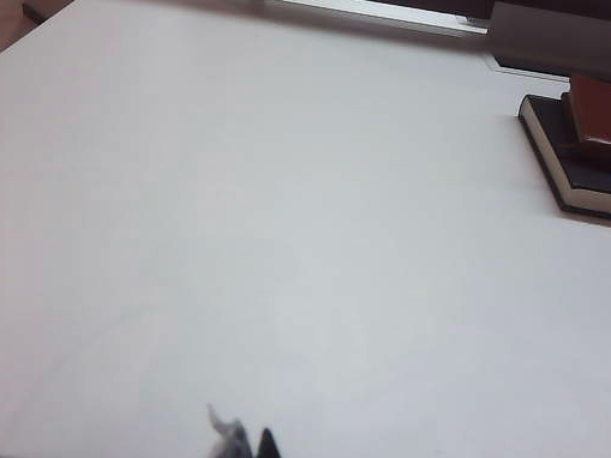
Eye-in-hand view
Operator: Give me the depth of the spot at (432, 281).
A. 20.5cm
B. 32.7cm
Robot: B
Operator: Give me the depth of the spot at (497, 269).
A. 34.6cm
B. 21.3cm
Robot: A
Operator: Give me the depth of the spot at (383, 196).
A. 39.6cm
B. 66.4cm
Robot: A
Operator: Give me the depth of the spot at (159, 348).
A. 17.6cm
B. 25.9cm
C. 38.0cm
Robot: B
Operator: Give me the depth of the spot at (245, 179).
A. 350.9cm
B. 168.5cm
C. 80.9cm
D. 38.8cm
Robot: D
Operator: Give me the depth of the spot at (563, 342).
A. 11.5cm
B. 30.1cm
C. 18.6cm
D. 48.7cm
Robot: B
